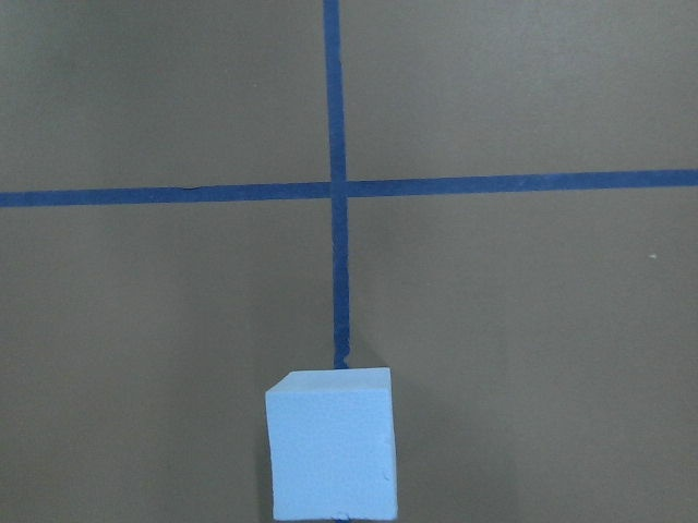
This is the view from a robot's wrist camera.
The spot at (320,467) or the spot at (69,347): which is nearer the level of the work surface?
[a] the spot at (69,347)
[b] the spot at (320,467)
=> a
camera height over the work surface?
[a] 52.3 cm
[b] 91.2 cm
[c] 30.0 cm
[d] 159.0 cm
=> c
